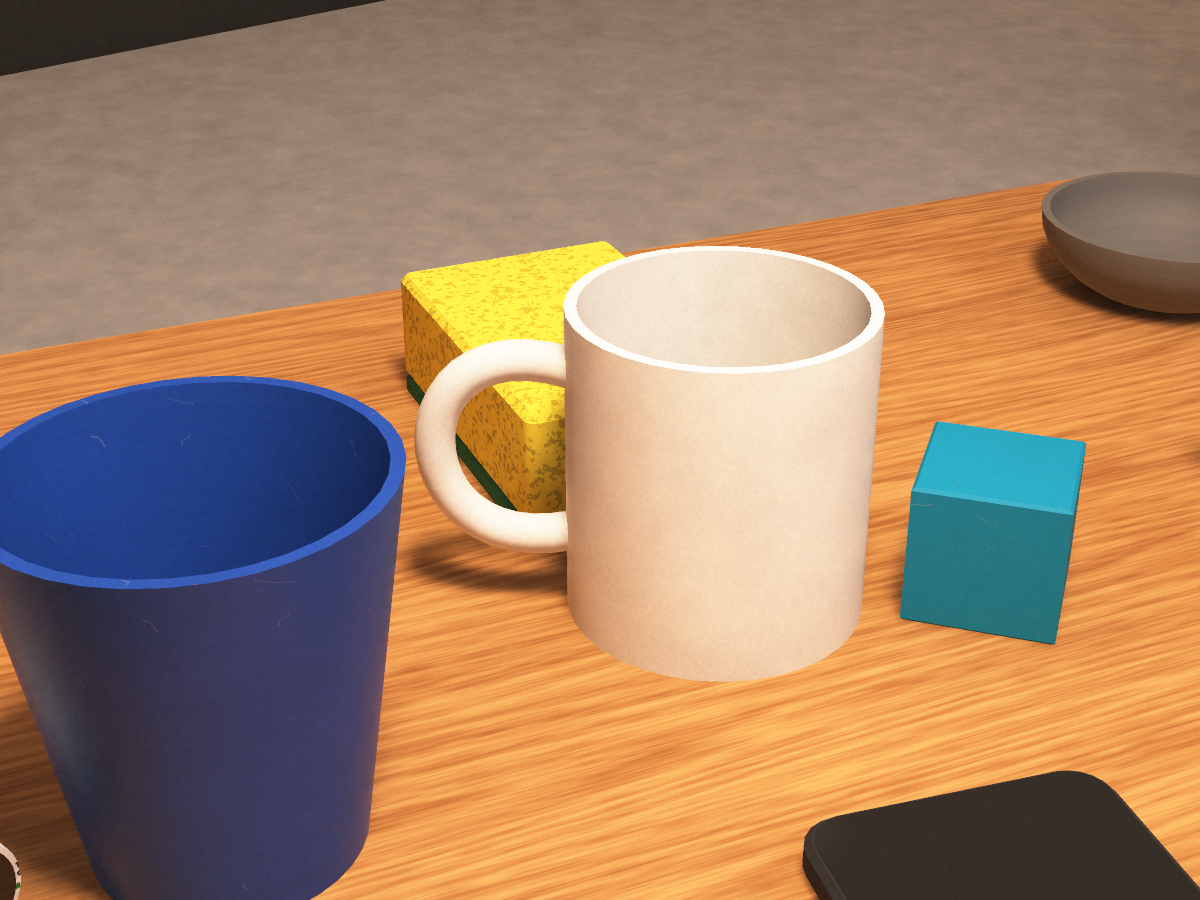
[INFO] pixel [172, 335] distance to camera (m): 0.597
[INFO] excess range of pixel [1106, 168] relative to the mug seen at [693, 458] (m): 2.197
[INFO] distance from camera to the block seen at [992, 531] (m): 0.423
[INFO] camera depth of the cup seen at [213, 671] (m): 0.308
